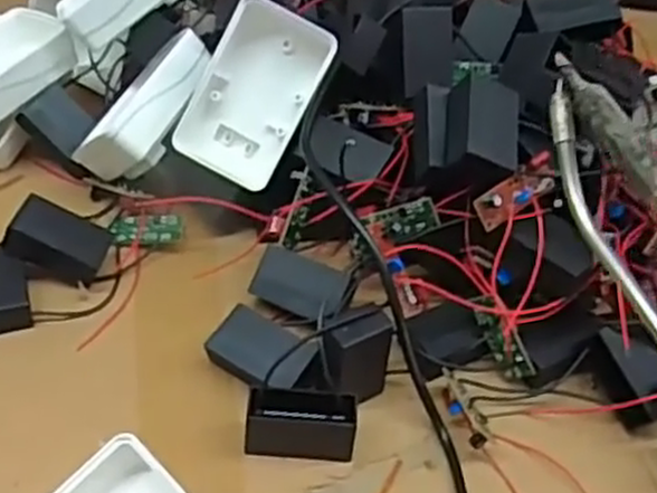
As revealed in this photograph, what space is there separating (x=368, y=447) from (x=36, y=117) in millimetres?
267

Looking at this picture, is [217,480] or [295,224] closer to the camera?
[217,480]

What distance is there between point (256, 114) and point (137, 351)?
14.6 centimetres

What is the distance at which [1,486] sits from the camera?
0.353 metres

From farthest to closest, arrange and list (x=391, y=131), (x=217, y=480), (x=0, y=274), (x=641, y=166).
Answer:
1. (x=391, y=131)
2. (x=0, y=274)
3. (x=217, y=480)
4. (x=641, y=166)

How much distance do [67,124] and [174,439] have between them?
20.7 centimetres

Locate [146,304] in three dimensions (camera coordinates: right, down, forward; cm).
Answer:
(-9.3, 3.0, 43.6)

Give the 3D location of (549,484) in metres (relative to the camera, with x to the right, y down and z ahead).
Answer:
(0.098, 0.105, 0.376)

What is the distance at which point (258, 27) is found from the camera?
461 millimetres

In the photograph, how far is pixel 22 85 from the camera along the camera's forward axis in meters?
0.481

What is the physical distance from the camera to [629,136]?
0.192 m

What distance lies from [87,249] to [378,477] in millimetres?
188

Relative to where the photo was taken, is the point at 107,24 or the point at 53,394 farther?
the point at 107,24

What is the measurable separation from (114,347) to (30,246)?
0.068 metres

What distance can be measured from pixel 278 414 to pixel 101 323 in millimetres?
117

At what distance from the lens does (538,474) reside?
0.380m

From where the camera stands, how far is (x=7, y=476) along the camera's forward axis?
357mm

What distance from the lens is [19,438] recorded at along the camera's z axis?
1.220ft

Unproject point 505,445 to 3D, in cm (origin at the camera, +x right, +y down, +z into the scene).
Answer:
(8.2, 9.2, 39.3)

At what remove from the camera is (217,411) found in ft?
1.282

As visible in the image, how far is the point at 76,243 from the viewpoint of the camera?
434 millimetres

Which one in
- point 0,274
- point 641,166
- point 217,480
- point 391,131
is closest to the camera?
point 641,166

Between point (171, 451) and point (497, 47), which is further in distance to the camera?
point (497, 47)
